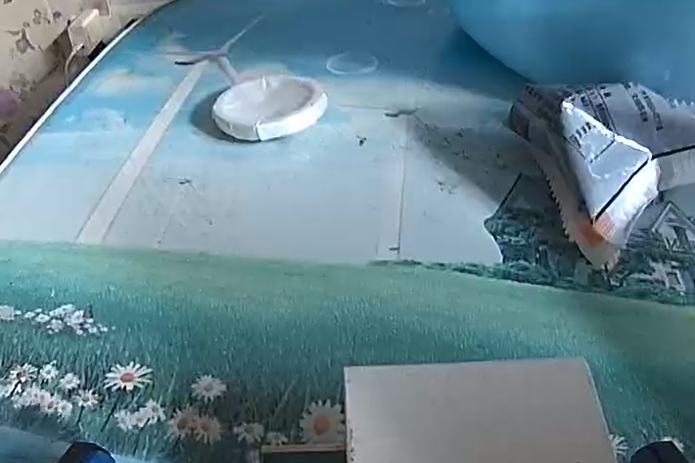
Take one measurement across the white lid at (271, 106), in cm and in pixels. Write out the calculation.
True size: about 3.8 cm
Edge pixels: (214, 120), (325, 94)
Size in the image = sqrt((325 - 214)^2 + (120 - 94)^2) = 114 px
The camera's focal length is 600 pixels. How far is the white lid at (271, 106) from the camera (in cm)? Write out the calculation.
Depth = focal length * true size / size in the image = 600 * 3.8 / 114 = 20.0 cm
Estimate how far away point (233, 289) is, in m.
0.147
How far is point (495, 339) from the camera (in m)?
0.135
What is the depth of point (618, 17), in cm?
15.8
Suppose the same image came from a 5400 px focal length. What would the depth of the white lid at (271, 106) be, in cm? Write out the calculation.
Depth = focal length * true size / size in the image = 5400 * 3.8 / 114 = 180.0 cm
